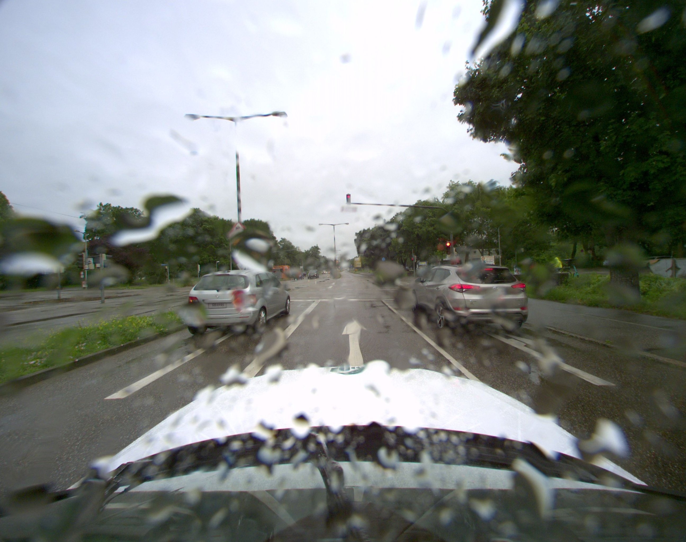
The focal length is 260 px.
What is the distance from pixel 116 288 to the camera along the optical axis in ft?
122

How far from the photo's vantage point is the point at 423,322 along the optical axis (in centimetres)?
736

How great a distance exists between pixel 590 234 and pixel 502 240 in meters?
40.0

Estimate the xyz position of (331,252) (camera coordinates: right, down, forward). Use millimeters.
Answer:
(-2991, -3086, 47241)

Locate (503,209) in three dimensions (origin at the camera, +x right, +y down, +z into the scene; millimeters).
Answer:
(29510, -11262, 48665)

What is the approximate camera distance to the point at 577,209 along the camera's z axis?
8651 mm

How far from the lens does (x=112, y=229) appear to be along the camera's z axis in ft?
207

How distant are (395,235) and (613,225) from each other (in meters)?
46.3

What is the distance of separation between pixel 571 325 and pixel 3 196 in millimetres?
72821

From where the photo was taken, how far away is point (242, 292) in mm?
6056

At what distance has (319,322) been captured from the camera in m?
7.56

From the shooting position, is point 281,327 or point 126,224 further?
point 126,224

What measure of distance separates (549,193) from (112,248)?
205 ft

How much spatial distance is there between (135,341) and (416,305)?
7.74 metres

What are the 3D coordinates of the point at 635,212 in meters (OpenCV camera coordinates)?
(8.54, -1.67, 7.62)

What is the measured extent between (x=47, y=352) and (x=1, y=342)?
0.78m

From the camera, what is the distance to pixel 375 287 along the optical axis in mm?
21408

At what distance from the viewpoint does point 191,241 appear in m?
57.4

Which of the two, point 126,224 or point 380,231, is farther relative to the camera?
point 126,224

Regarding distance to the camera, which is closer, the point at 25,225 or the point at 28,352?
the point at 28,352

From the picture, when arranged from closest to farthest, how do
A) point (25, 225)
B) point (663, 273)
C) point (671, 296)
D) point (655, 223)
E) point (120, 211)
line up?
point (655, 223), point (671, 296), point (663, 273), point (25, 225), point (120, 211)

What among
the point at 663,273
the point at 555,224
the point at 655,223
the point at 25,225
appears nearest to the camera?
the point at 655,223

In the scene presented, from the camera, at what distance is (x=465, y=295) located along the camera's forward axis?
18.5 feet
